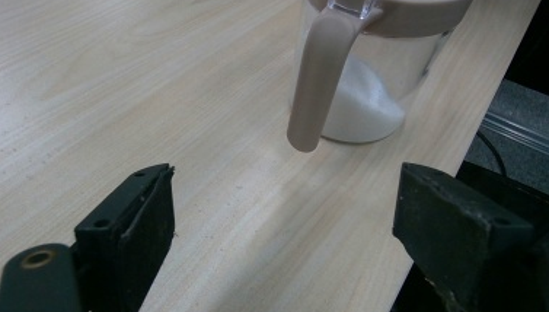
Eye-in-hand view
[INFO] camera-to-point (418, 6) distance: 13.0 centimeters
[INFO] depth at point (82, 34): 25.0 centimeters
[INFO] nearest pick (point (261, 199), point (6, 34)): point (261, 199)
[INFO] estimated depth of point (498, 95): 123.3 centimeters
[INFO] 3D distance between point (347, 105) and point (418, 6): 6.1 centimeters
